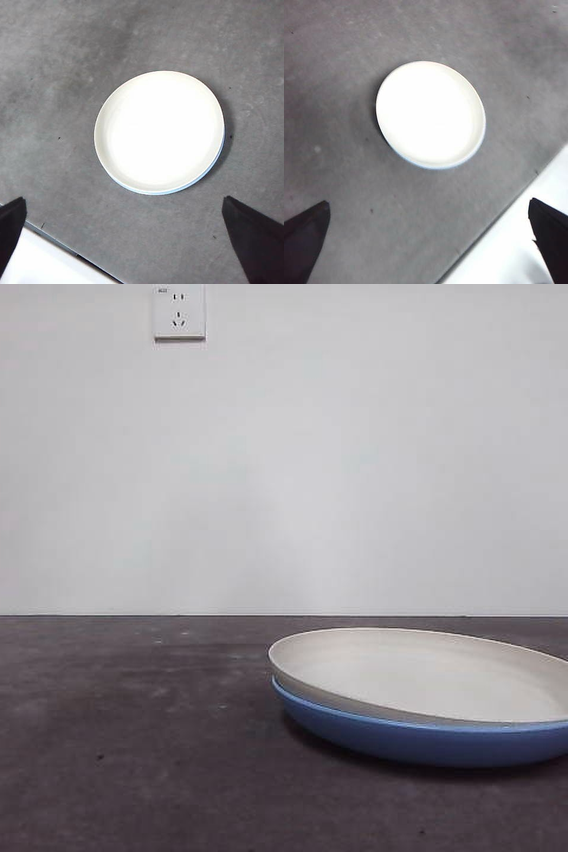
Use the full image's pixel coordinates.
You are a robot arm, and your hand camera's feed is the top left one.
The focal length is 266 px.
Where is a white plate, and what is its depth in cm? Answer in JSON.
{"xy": [159, 132], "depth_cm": 43.7}
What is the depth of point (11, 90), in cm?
59.5
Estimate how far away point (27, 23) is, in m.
0.679
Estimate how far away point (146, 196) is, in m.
0.407
